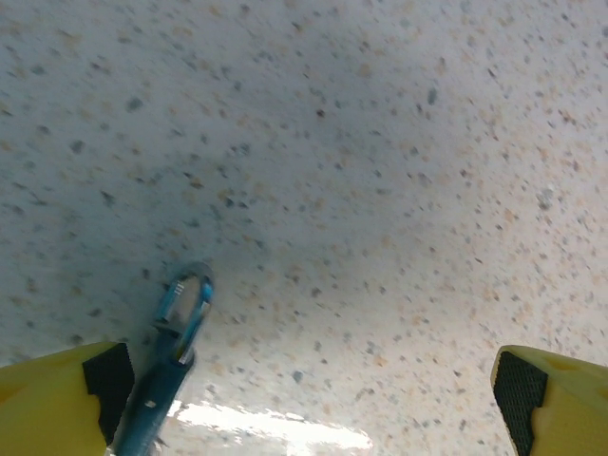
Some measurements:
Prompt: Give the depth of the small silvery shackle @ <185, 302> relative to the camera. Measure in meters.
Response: Somewhere near 0.110 meters.

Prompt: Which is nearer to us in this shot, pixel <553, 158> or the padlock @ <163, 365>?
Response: Pretty sure it's the padlock @ <163, 365>.

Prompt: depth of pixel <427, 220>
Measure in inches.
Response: Around 5.1 inches.

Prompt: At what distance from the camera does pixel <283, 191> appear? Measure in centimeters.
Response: Looks like 11.5 centimeters.

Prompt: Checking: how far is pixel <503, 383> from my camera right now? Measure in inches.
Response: It's about 3.5 inches away.

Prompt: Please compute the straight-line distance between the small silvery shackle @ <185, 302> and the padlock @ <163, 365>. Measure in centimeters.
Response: Roughly 2.0 centimeters.

